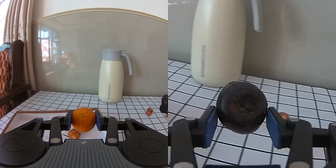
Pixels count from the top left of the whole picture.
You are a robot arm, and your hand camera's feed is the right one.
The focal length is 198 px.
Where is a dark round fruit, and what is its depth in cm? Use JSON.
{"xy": [242, 108], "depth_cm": 13.7}
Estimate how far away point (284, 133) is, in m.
0.10
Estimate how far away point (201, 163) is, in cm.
25.8
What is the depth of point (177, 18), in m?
0.59
